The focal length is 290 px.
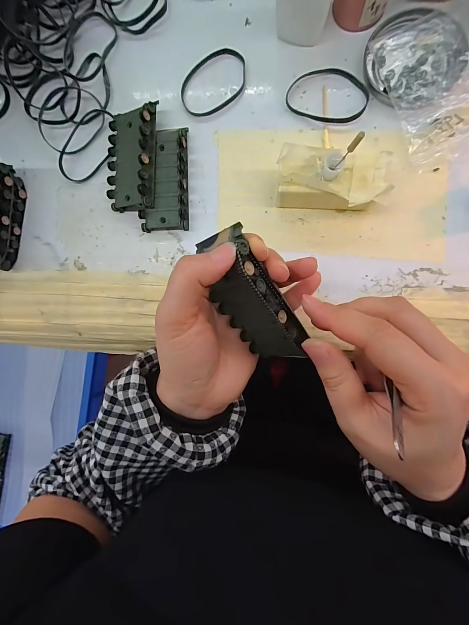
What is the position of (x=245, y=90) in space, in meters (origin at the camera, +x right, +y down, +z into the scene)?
(0.010, -0.206, 0.266)

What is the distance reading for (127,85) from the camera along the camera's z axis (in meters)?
0.279

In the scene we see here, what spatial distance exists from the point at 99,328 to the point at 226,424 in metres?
0.151

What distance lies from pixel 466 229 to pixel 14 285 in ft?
1.361

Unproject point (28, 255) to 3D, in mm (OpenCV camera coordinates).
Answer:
(-209, -58, 290)

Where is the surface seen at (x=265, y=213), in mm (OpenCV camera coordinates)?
(28, -90, 260)

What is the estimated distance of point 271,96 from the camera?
10.31 inches

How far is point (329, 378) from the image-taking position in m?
0.159

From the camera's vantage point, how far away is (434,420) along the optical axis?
13.7cm

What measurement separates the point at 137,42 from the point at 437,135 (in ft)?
0.959

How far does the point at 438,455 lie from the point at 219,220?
229 millimetres

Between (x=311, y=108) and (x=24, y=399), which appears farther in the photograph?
(x=24, y=399)

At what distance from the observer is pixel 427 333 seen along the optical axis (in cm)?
15.0

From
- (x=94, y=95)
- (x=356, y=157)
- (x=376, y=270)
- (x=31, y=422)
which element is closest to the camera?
(x=356, y=157)

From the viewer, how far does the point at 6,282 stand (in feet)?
0.946

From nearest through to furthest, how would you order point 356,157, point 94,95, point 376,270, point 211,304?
point 211,304 < point 356,157 < point 376,270 < point 94,95

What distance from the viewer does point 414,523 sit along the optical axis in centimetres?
18.0

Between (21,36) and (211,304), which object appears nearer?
(211,304)

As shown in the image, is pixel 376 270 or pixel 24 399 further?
pixel 24 399

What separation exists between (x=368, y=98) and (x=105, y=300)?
0.967 feet

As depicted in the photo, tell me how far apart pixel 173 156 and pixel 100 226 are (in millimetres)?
97

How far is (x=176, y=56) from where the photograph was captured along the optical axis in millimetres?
273

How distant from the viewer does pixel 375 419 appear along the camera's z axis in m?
0.155
